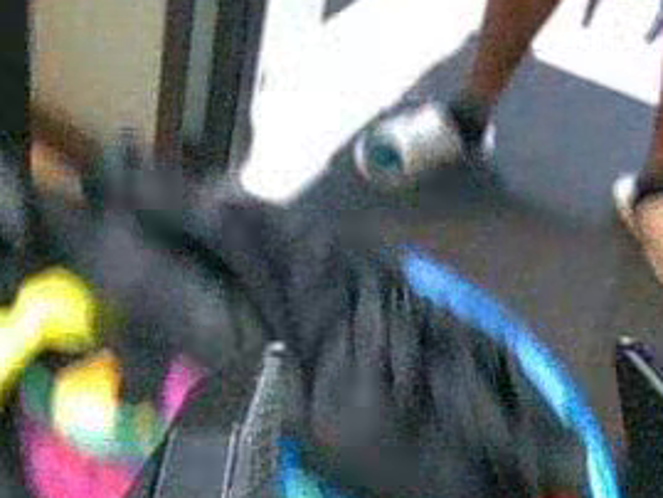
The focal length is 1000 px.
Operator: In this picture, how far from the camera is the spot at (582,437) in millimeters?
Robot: 469 millimeters
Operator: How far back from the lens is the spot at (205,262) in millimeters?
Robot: 424 millimeters
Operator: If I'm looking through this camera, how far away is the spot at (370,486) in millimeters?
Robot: 380 millimeters
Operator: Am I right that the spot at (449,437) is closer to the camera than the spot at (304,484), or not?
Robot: no
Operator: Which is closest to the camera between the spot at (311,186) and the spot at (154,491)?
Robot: the spot at (154,491)
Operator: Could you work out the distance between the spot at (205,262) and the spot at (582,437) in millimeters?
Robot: 195 millimeters
